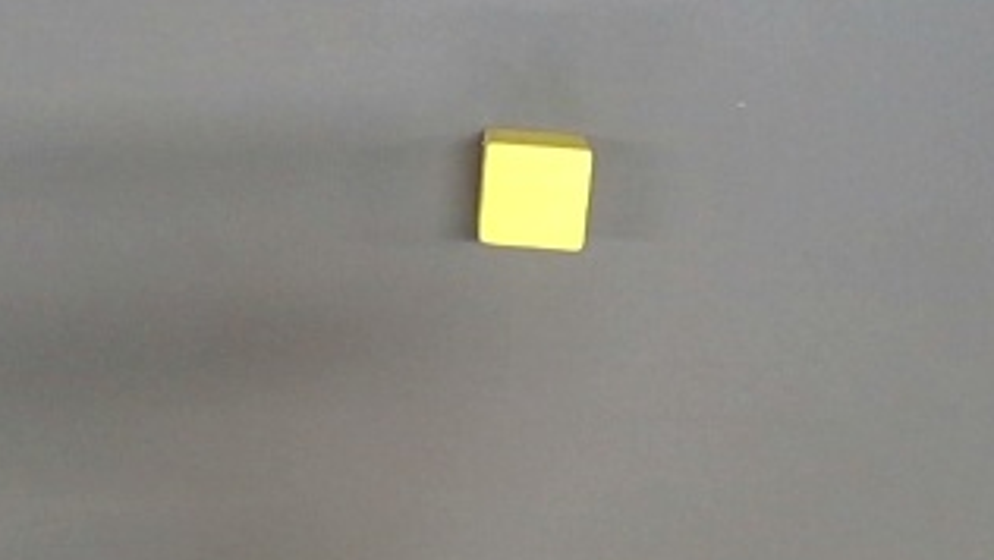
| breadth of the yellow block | 2.1 inches. |
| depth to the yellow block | 22.5 inches. |
